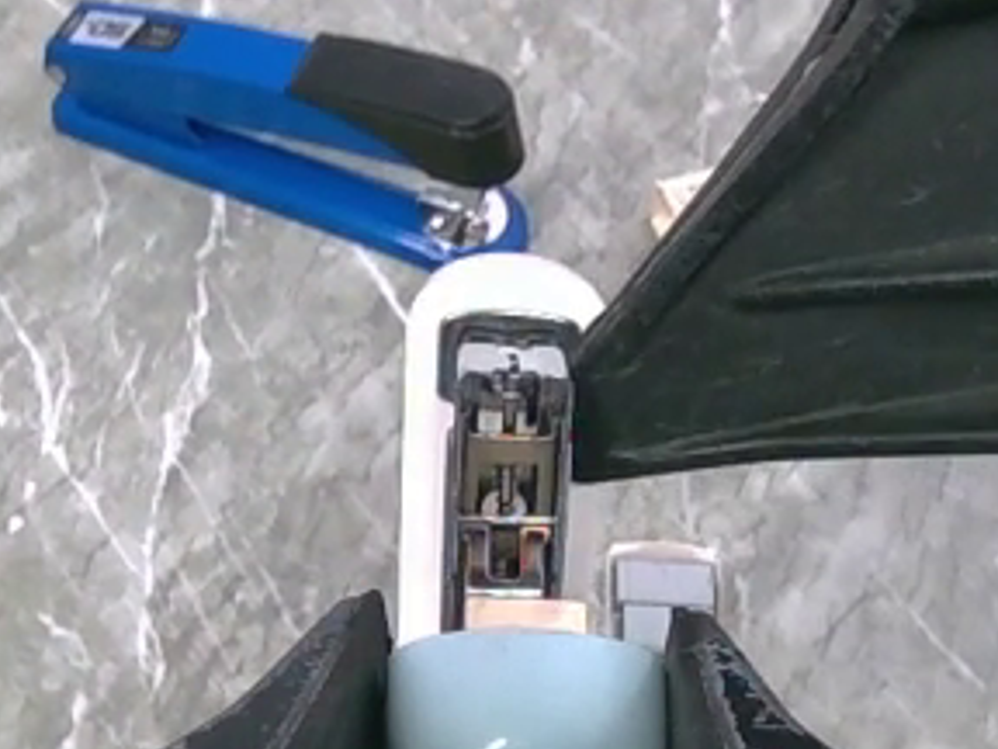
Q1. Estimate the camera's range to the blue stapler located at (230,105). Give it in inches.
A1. 15.4 in

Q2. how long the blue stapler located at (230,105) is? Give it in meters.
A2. 0.144 m

